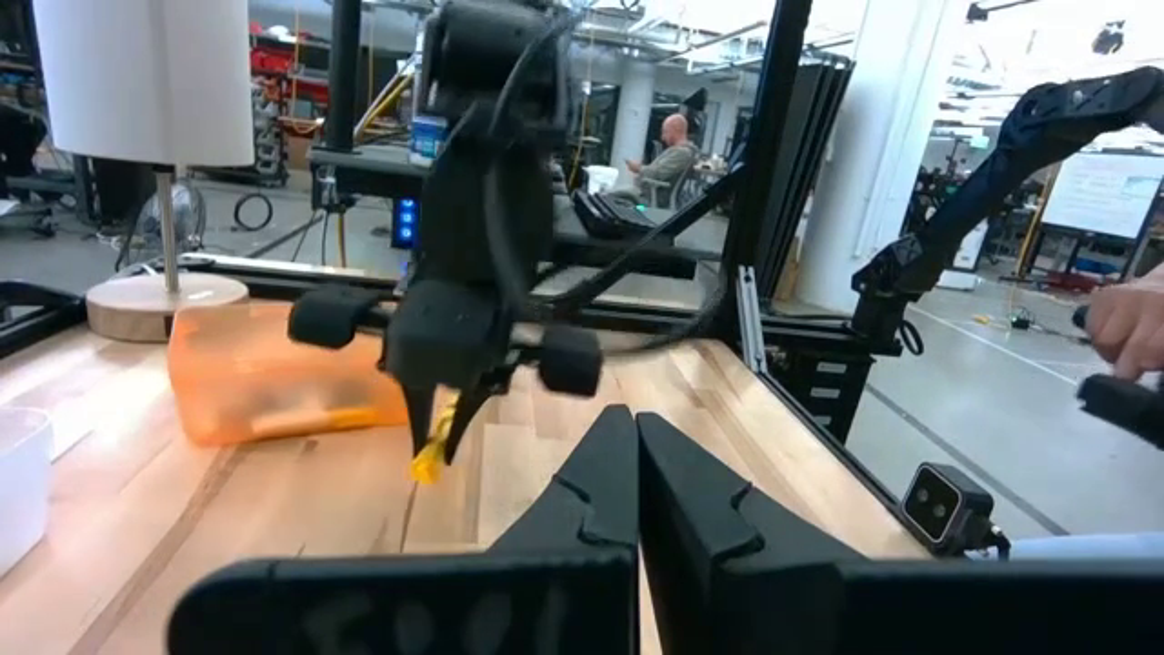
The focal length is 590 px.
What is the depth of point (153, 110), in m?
0.476
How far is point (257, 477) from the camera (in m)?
0.378
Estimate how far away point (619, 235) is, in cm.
92.8
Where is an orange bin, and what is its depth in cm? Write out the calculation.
Pixel: (264, 388)
Endpoints: (277, 304), (292, 436)
Size in the image = sqrt((292 - 277)**2 + (436 - 304)**2) = 133 px
Actual size ~ 9.9 cm
Depth = focal length * actual size / size in the image = 590 * 9.9 / 133 = 43.9 cm
